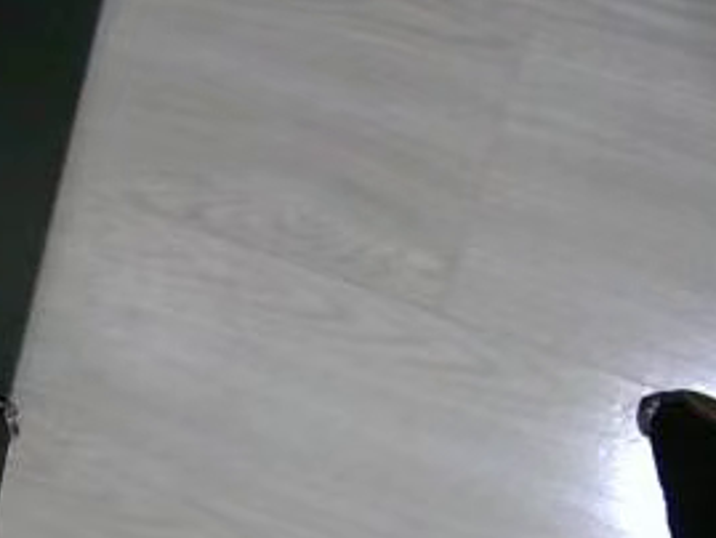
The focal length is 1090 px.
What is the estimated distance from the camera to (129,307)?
70.2 cm

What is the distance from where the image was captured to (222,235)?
2.230ft

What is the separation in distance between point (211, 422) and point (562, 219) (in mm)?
259

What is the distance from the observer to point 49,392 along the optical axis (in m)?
0.72

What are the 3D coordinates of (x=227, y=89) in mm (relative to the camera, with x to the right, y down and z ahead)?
(-82, -111, 664)

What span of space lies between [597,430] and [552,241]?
0.366 ft

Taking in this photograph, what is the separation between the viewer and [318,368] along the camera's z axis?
0.68 m

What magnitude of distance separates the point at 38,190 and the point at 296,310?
0.595 feet

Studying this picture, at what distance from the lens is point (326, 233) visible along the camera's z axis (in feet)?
2.17

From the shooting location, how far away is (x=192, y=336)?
695mm

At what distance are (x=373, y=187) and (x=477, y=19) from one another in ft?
0.37

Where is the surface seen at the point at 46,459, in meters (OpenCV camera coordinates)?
(-0.217, 0.132, 0.732)

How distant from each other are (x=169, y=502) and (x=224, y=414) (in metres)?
0.08

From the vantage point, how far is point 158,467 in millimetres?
714

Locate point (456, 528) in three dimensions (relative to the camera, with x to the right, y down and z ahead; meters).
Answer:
(0.058, 0.157, 0.660)

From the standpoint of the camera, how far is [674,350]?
2.008 feet

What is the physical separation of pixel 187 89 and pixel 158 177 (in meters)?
0.06

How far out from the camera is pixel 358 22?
63.8 centimetres
